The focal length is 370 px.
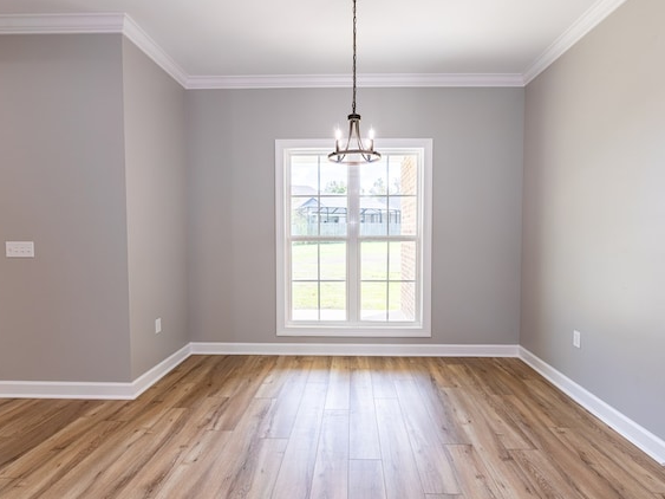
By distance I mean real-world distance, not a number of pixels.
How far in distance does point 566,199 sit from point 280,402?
2.85 metres

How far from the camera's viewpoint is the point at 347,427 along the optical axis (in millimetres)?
2484

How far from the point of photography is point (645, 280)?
7.10 feet

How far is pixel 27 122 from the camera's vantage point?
2.90 meters

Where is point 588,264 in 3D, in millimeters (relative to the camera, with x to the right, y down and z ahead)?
(1935, 112, 2708)

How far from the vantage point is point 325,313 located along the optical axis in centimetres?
408

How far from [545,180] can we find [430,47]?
5.20 feet

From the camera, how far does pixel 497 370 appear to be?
3465mm

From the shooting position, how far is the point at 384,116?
3812 mm

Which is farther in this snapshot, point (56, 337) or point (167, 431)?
point (56, 337)

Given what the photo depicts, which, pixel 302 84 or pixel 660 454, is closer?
pixel 660 454

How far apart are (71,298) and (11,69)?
181cm

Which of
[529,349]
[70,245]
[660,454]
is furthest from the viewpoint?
[529,349]

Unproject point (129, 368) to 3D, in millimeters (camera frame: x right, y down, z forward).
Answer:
(-1604, 940, 2955)

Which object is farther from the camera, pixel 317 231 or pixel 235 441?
pixel 317 231

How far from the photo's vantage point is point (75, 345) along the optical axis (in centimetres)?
295

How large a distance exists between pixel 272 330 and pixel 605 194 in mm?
3212

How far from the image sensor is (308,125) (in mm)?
3858

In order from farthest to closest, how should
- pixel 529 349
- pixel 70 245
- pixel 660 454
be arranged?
pixel 529 349 > pixel 70 245 > pixel 660 454

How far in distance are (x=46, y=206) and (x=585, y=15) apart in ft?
14.1

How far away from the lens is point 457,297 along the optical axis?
3855mm

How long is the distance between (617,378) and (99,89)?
4264mm

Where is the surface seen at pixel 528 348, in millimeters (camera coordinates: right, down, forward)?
(1983, 997, 3644)
